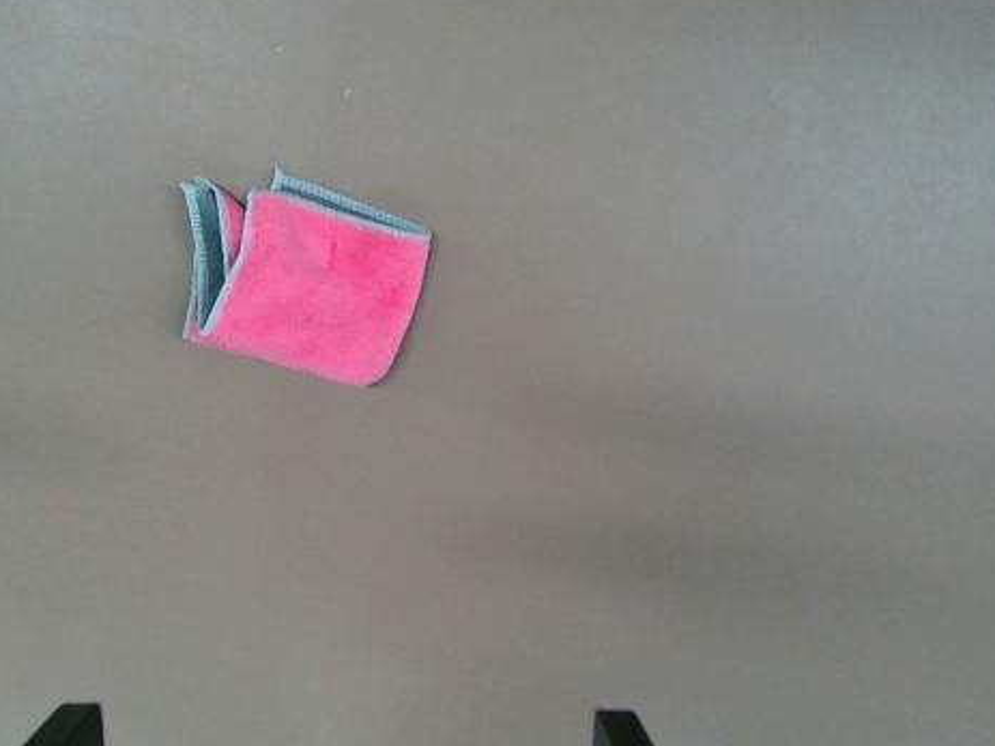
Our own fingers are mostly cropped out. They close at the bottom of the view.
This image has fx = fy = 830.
**How far apart are the jaw tips and the pink towel near (308,278)?**
409 millimetres

